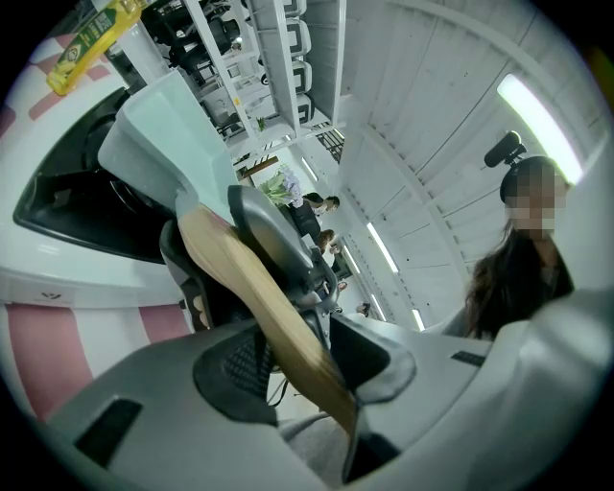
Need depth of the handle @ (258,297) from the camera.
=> Approximately 7.6 cm
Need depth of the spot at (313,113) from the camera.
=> Approximately 116.5 cm
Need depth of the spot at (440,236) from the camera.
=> Approximately 159.9 cm
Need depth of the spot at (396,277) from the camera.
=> Approximately 341.9 cm
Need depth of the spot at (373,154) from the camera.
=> Approximately 223.9 cm
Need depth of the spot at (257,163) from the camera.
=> Approximately 376.4 cm
